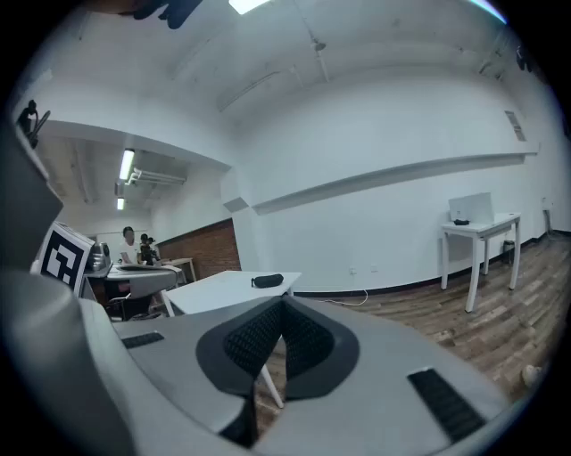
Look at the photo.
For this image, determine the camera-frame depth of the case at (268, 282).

0.67 meters.

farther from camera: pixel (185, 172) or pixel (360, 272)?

Pixel (185, 172).

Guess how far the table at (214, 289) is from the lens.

0.69 meters.

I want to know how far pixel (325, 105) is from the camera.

1.32 meters.

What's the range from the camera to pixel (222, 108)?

1.46 meters.

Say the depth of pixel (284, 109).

1.53 meters.

